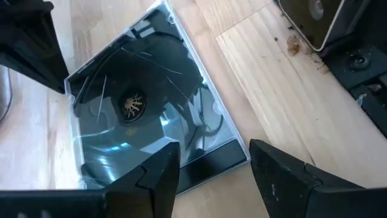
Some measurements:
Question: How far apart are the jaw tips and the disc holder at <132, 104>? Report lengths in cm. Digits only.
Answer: 7.0

